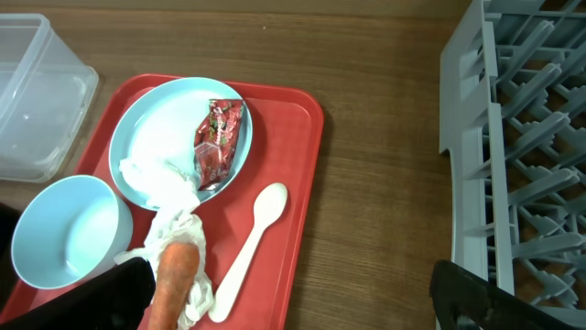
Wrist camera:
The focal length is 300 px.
(1) depth of point (x=337, y=97) relative to point (x=227, y=286), how much more
Report lengths in cm.
Solution: approximately 8.4 cm
(2) the depth at point (x=246, y=133)? Report lengths in cm.
Solution: approximately 36.7 cm
(3) Estimate depth: point (x=103, y=55). Report lengths in cm.
Solution: approximately 46.7 cm
(4) Is it point (x=118, y=57) or point (x=452, y=161) that's farther from the camera?
Solution: point (x=118, y=57)
(5) Estimate how far from the lens point (x=53, y=27) is. Report lengths in cm.
Solution: approximately 50.6 cm
(6) how far apart point (x=337, y=97) and point (x=246, y=133)
Report lengths in cm.
Solution: approximately 12.7 cm
(7) Can you measure point (x=118, y=57) to point (x=452, y=161)? Report lengths in cm.
Solution: approximately 49.1 cm
